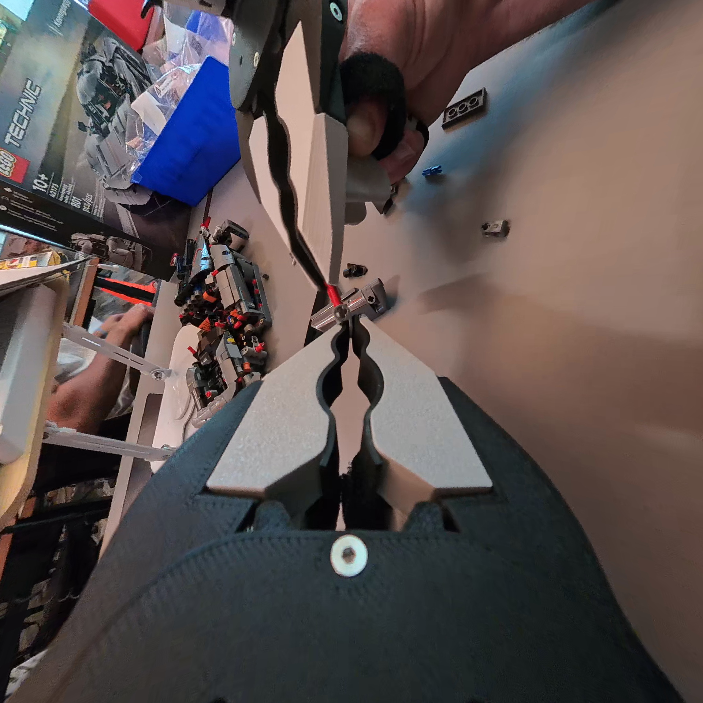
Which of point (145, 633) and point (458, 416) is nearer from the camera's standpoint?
point (145, 633)

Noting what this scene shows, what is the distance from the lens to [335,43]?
113 millimetres

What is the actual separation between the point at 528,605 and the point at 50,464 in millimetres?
1154

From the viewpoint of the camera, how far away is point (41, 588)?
4.327 ft

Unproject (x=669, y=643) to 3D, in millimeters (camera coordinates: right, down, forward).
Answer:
(124, 114, 115)

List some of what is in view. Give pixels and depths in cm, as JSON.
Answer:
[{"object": "grey table", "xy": [551, 342], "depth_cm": 16.1}, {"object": "small grey connector", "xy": [341, 313], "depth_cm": 13.6}, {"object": "blue pin", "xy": [432, 171], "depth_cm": 22.7}, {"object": "set box", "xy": [57, 133], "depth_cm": 44.5}, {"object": "black plate", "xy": [465, 108], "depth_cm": 22.2}]

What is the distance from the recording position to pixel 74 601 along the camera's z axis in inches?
56.65

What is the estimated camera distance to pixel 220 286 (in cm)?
32.8

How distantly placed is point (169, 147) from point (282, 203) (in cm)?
46.6

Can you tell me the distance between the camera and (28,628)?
149.5 cm

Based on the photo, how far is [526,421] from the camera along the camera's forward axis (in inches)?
6.30

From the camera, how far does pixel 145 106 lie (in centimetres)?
42.5

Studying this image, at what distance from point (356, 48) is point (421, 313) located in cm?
14.5

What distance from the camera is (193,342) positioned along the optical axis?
446mm

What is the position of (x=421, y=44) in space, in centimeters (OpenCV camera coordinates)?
(3.6, -15.8, 15.2)

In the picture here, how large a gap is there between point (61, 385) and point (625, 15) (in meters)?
1.04

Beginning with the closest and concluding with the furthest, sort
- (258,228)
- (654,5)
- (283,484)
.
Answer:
(283,484) < (654,5) < (258,228)

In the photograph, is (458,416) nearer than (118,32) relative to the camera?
Yes
